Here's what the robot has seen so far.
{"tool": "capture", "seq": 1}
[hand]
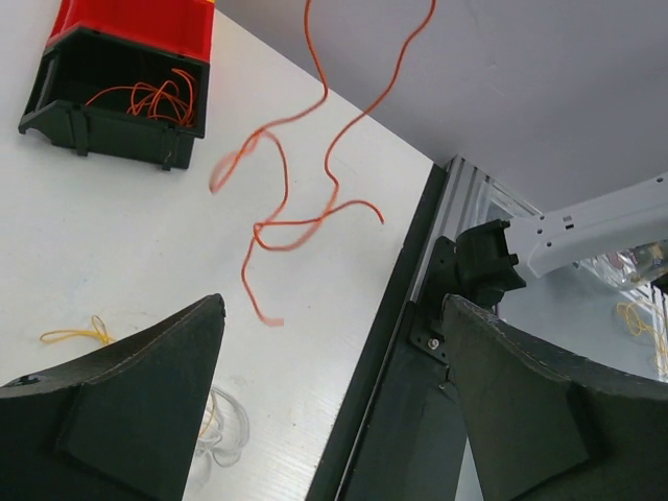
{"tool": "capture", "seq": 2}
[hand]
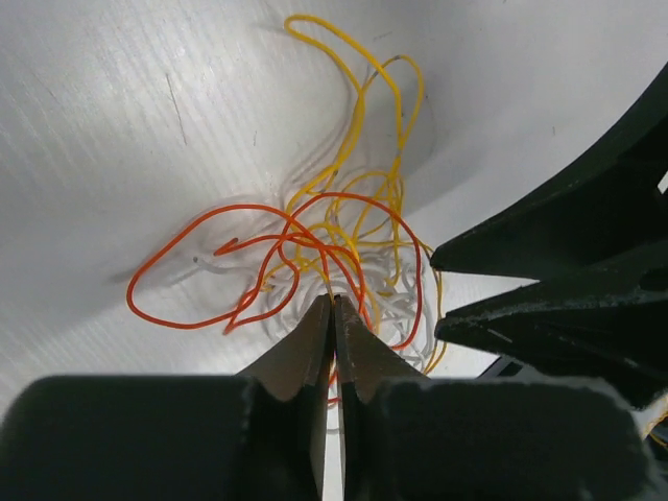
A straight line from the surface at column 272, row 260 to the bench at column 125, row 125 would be 7.8cm long.
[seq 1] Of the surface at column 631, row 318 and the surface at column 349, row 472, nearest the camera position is the surface at column 349, row 472.
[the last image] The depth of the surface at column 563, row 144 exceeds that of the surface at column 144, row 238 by 13.8cm.
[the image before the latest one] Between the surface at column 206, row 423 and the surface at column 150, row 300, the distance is 13.7cm.
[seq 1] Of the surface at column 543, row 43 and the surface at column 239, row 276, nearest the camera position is the surface at column 239, row 276.
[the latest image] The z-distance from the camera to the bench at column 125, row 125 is 13.3cm.
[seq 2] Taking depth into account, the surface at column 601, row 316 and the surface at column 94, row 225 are 17.6cm apart.
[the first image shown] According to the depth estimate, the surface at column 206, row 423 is 39.6cm from the camera.
